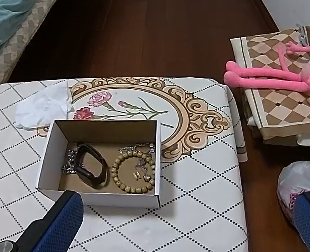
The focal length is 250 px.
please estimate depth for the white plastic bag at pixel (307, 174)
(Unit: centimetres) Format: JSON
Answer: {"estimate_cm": 69.5}
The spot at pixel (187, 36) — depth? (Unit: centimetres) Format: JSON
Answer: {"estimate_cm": 129.3}
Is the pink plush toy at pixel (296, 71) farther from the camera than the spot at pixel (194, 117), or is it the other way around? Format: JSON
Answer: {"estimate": "pink plush toy at pixel (296, 71)"}
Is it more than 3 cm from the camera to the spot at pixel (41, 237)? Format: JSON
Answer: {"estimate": true}
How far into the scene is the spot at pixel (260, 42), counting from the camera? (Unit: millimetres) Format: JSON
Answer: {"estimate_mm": 883}
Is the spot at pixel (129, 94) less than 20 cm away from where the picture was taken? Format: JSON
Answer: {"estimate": false}
